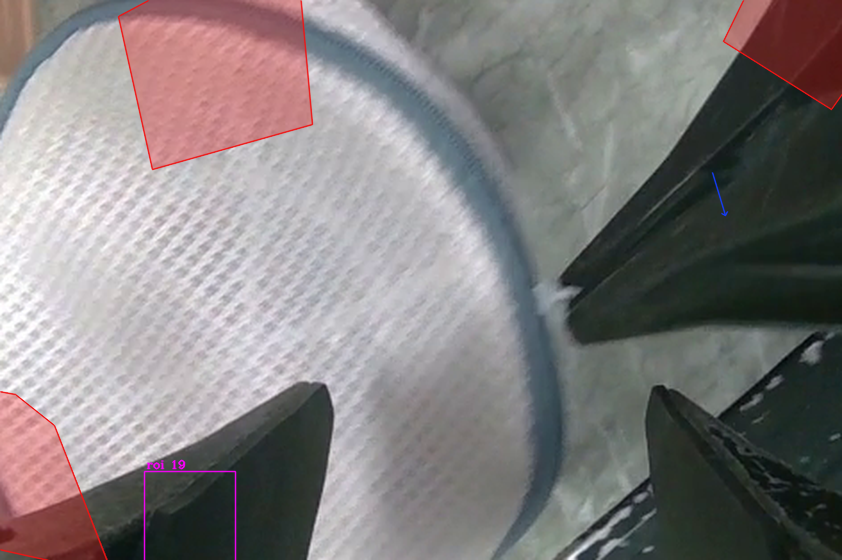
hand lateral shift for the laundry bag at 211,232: 2.4 inches left
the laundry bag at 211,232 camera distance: 6.6 inches
